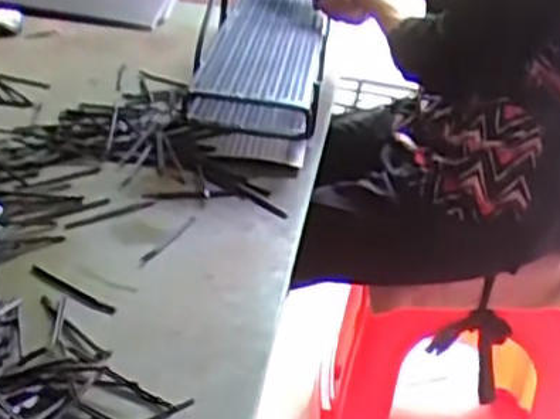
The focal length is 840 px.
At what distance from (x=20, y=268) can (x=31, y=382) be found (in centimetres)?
18.0

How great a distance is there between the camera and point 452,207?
1.059 metres

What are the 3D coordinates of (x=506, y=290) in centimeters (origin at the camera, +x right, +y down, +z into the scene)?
(29.5, 10.6, 109.0)

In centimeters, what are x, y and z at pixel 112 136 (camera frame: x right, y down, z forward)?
(-21.0, -9.2, 104.8)

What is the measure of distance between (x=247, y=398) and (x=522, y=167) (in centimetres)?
54.3

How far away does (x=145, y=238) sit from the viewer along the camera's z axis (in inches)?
33.73

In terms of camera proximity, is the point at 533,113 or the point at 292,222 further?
the point at 533,113

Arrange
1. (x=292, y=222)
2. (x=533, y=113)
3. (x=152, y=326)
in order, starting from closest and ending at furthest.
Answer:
(x=152, y=326) → (x=292, y=222) → (x=533, y=113)

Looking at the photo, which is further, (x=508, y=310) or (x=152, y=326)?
(x=508, y=310)

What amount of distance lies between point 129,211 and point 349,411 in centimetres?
56.9

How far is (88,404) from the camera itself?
62.0 centimetres

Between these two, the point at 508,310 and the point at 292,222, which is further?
the point at 508,310

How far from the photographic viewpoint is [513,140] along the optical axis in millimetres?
1012

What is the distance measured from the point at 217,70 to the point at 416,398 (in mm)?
747

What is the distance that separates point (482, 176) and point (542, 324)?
9.73 inches

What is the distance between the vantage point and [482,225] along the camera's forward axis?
1.106m

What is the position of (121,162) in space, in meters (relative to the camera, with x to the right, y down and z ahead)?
(-0.191, -0.057, 1.002)

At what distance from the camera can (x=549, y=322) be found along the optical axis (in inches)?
44.33

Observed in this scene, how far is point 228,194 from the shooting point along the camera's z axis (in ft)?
3.129

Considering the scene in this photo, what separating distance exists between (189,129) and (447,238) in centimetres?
38.4

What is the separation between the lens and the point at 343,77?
98.43 inches

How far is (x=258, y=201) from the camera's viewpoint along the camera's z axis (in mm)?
946

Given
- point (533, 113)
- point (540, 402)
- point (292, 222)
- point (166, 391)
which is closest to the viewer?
point (166, 391)
